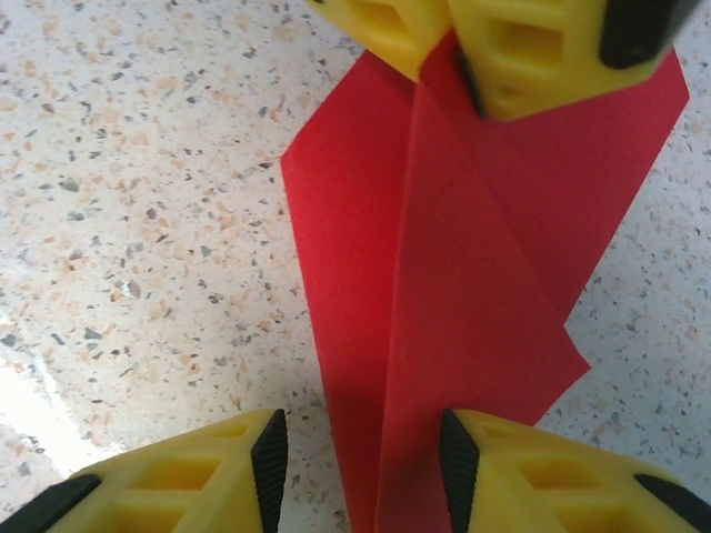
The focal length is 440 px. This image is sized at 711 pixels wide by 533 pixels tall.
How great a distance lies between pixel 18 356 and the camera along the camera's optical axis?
0.10m

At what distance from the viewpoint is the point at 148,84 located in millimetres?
114

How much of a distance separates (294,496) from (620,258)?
0.393 ft

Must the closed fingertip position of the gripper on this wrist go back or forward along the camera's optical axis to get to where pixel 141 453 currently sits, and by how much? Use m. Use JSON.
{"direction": "back", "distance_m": 0.023}

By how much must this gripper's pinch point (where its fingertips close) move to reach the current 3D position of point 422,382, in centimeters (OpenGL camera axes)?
(1.3, 1.0, -0.2)

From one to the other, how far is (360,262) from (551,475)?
0.07 m

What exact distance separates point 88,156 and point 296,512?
0.10 metres

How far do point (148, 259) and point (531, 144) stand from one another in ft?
0.34

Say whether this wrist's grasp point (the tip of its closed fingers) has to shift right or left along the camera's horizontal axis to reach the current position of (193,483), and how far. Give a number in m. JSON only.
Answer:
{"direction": "left", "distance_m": 0.029}

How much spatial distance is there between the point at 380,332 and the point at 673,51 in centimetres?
13.2

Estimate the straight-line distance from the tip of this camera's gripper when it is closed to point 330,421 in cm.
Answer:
2.3

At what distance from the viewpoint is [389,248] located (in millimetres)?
118

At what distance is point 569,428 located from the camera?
127 millimetres

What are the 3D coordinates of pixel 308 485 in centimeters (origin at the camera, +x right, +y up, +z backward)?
(-1.3, -5.5, -11.1)

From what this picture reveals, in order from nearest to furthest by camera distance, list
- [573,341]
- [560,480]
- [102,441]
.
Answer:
[560,480]
[102,441]
[573,341]

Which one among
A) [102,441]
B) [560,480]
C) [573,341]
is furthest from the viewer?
[573,341]

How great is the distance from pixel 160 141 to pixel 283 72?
3.9cm

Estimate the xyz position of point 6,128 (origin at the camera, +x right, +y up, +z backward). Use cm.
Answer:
(-8.7, 3.5, -10.7)

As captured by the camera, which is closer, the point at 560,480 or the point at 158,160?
the point at 560,480

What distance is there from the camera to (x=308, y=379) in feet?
0.38

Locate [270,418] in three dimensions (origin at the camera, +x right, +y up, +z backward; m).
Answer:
(-0.017, -0.028, -0.084)

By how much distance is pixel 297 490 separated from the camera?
4.35 inches

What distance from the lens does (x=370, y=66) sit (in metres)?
0.12

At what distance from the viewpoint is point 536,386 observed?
11.7 centimetres

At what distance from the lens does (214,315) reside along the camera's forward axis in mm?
111

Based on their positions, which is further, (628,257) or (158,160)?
(628,257)

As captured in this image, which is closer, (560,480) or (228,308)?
(560,480)
